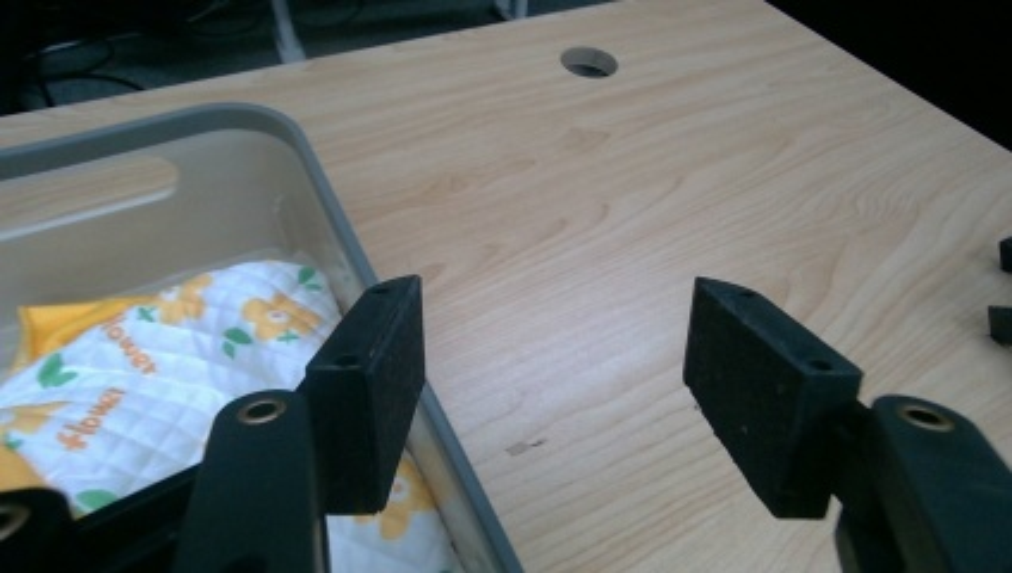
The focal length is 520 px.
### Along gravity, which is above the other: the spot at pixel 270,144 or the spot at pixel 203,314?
the spot at pixel 270,144

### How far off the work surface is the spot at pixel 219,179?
around 55 mm

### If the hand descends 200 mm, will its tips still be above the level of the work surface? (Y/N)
N

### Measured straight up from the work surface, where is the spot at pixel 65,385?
around 41 mm

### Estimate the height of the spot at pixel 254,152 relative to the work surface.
around 68 mm

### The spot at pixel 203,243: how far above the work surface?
around 20 mm

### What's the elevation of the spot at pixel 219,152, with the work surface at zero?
around 69 mm

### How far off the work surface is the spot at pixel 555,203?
around 0 mm

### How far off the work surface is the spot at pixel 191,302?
around 47 mm

